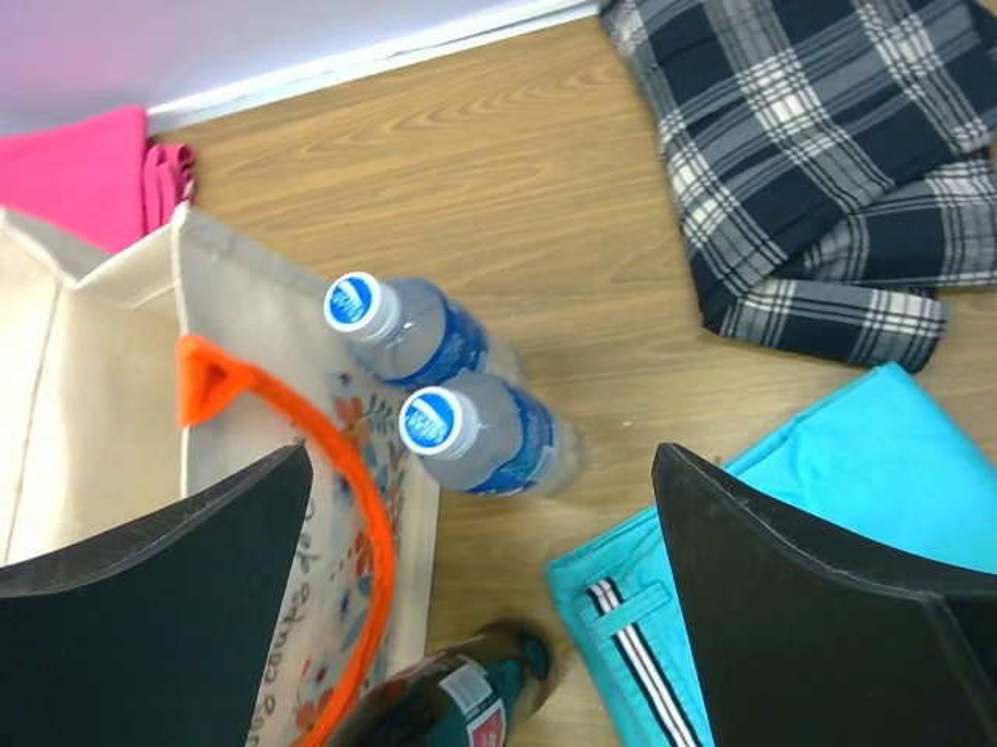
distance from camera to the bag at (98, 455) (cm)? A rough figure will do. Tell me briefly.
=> Maybe 34 centimetres.
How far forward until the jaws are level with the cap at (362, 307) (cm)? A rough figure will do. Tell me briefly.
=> 13 centimetres from the fingertips.
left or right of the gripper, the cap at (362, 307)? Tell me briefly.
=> Confirmed: left.
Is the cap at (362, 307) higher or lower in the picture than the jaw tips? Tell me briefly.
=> The cap at (362, 307) is higher in the picture.
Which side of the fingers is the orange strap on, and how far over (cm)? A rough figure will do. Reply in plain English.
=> 11 centimetres to the left to line up with the orange strap.
